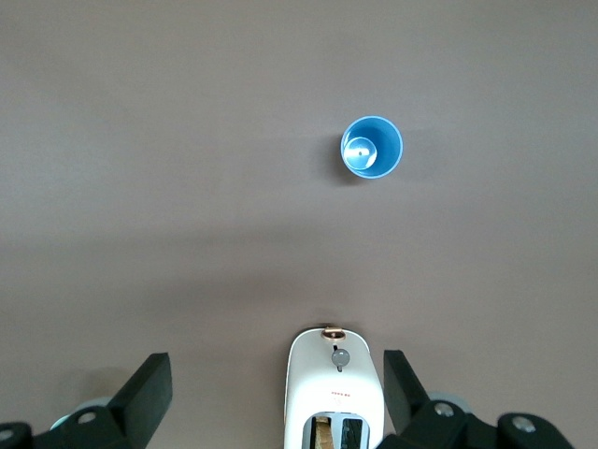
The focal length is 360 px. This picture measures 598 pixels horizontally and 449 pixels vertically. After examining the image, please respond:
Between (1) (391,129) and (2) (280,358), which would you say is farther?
(2) (280,358)

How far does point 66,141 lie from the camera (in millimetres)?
594

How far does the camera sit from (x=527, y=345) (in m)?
0.62

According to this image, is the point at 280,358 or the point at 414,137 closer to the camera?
the point at 414,137

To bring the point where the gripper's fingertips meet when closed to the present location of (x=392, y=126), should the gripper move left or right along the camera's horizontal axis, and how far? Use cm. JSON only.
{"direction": "right", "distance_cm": 13.5}

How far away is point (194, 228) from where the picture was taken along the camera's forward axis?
60.8cm

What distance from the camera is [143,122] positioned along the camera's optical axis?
0.59 metres

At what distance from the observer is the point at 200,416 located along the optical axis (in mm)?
653

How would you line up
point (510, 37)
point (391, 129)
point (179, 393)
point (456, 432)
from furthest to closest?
point (179, 393) → point (510, 37) → point (391, 129) → point (456, 432)

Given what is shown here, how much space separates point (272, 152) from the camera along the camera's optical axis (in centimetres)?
59.0

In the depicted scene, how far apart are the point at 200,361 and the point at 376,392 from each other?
1.048 feet

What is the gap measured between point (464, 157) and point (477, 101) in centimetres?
9.0

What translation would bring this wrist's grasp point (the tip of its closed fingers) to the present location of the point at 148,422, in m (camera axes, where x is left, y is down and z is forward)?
(0.044, 0.011, -0.035)

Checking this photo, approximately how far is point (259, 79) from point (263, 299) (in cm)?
36.2

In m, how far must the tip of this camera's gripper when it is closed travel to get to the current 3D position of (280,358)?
0.50

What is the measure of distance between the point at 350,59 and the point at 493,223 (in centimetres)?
35.4

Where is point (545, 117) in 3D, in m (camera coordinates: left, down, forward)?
(-0.390, -0.174, 0.572)

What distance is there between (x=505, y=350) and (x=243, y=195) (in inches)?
20.68

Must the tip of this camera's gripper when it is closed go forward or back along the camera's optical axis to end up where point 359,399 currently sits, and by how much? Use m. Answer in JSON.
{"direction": "forward", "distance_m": 0.310}

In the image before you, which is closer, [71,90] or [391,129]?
[391,129]

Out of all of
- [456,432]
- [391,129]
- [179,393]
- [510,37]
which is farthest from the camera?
[179,393]

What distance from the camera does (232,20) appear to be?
1.853 ft

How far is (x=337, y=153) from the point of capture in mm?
588

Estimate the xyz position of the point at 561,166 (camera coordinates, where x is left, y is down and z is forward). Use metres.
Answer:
(-0.422, -0.097, 0.581)

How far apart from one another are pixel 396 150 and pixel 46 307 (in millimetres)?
648

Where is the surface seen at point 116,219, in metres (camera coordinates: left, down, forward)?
(0.313, -0.011, 0.609)

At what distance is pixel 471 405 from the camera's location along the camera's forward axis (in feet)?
2.09
